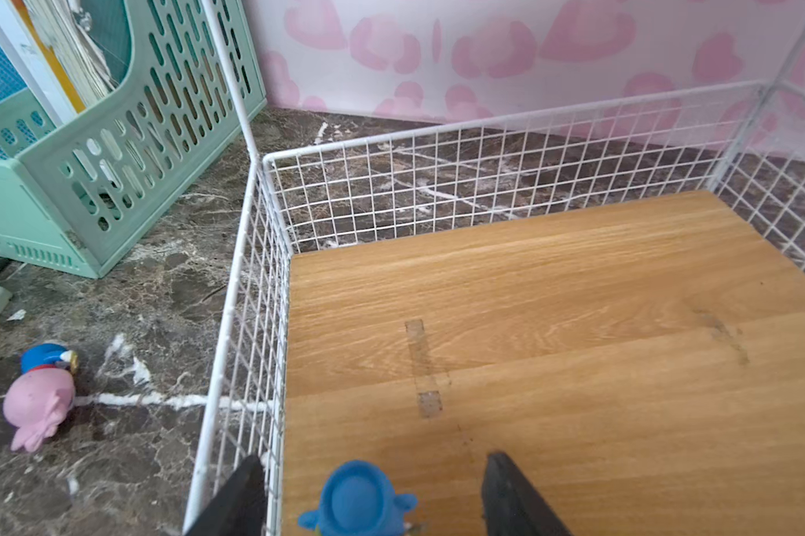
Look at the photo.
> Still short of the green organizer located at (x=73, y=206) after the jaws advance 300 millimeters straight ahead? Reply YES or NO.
NO
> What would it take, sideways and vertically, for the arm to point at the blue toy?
5 millimeters left, 34 millimeters down
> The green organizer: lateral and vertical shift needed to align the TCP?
195 millimeters left, 1 millimeter up
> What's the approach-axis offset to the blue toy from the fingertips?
10 millimeters
